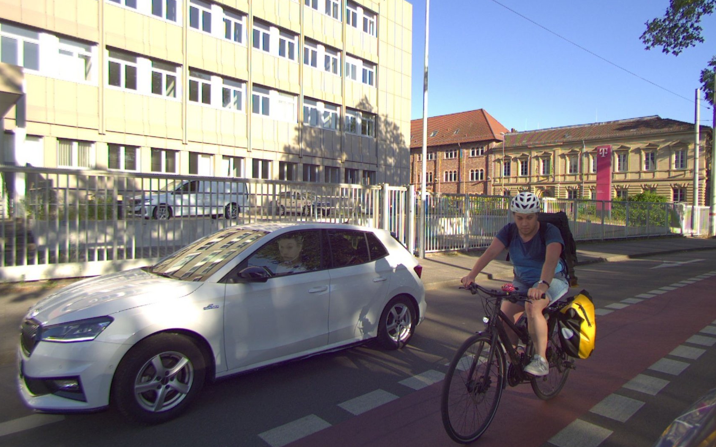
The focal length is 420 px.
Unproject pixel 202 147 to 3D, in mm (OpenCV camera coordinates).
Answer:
(-10264, -4796, 27315)

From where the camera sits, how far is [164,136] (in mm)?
25492

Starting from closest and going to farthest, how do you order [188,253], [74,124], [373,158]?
[188,253] → [74,124] → [373,158]

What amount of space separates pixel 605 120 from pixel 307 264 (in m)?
62.6

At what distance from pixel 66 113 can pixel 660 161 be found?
56.1m

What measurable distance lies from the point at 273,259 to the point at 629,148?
186 feet

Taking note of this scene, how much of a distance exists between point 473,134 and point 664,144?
78.3ft

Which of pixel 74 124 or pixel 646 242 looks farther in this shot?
pixel 74 124

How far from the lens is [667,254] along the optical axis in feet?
52.1

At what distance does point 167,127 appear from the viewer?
25536mm

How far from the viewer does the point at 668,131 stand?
155 ft

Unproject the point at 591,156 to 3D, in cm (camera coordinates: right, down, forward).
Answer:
(2919, -809, 5285)

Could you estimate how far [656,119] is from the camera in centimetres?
5064

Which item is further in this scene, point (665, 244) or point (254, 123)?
point (254, 123)

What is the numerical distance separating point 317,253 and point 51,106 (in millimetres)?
23852

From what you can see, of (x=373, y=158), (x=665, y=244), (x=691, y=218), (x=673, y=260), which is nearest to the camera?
(x=673, y=260)

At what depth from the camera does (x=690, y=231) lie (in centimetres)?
2612

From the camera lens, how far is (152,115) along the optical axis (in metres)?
25.0

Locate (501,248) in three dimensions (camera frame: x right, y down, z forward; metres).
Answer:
(1.13, 0.19, 3.33)

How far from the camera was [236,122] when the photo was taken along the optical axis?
29108mm

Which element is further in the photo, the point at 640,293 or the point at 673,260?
the point at 673,260

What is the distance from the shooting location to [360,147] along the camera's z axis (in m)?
38.3

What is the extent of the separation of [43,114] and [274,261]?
2295 cm
